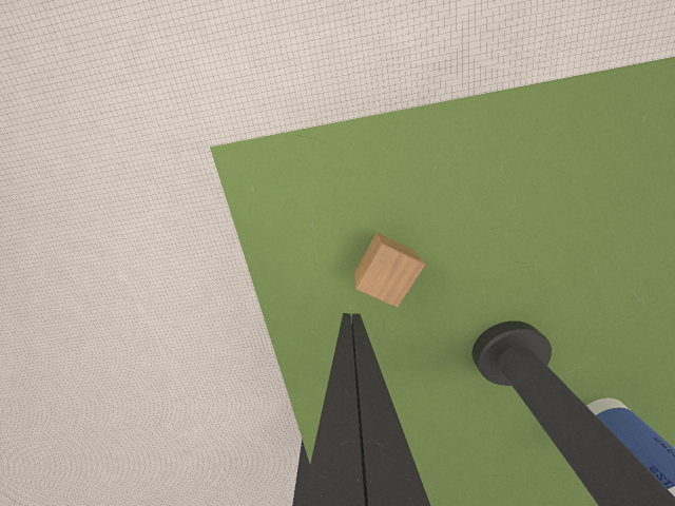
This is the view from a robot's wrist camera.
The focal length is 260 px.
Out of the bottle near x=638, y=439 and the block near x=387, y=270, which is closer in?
The block.
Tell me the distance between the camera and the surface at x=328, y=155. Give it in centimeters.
26.1cm.
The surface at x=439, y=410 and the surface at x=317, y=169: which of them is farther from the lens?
The surface at x=439, y=410.
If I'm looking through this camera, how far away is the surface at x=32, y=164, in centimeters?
115.8cm.
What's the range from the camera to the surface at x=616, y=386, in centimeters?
35.9cm.
